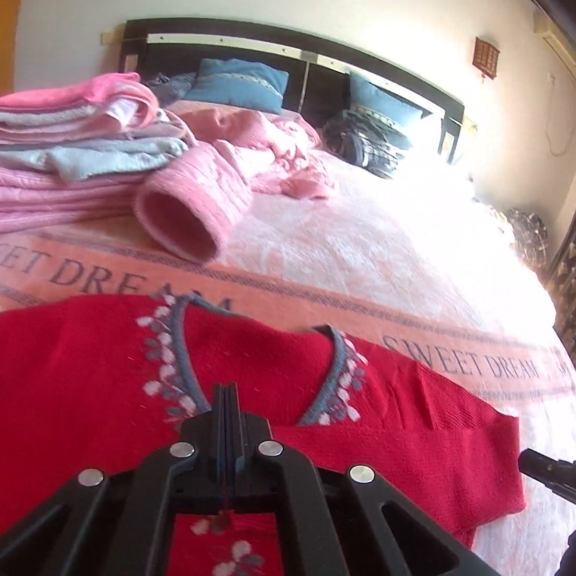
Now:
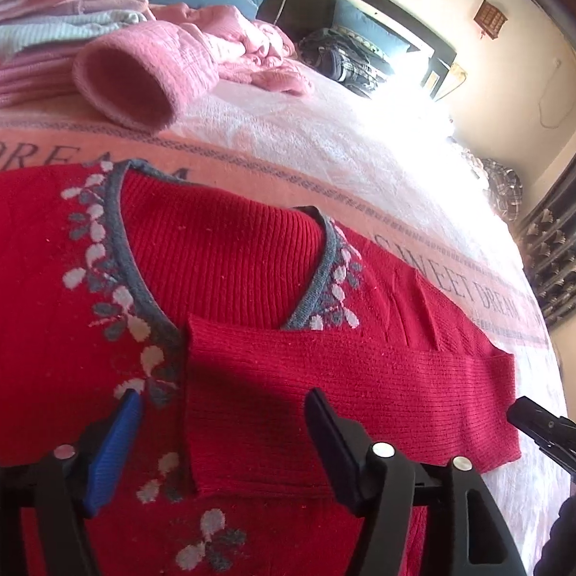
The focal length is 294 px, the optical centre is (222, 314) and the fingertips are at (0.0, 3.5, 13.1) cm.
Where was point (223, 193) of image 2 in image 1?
[256, 324]
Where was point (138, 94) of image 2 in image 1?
[188, 233]
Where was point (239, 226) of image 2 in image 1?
[268, 351]
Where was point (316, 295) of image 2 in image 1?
[324, 398]
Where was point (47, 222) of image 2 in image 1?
[127, 343]
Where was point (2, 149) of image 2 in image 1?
[80, 269]
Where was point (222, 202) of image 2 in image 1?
[255, 332]
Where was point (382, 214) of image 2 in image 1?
[393, 313]
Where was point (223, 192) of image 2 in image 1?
[257, 323]
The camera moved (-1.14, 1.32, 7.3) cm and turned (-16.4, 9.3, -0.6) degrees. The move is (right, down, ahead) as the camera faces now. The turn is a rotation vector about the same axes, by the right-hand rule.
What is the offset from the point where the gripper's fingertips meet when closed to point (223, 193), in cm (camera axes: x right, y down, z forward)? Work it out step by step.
Same point in image 1: (256, 324)
Lens distortion: too large to triangulate
Estimated depth ≈ 17.8 cm
Right of the camera ≈ 0.1 cm
Down from the camera ≈ -7.8 cm
Offset = (right, down, depth) - fingertips = (0.1, -7.8, 17.8) - (0.0, 3.5, 13.1) = (0.1, -11.3, 4.7) cm
Between the fingers? no
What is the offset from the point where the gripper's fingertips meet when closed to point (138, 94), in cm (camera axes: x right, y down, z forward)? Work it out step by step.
Same point in image 1: (188, 233)
Lens distortion: too large to triangulate
Estimated depth ≈ 19.7 cm
Right of the camera ≈ -7.4 cm
Down from the camera ≈ -19.3 cm
Offset = (right, down, depth) - fingertips = (-7.4, -19.3, 19.7) - (0.0, 3.5, 13.1) = (-7.4, -22.8, 6.6) cm
Between the fingers? no
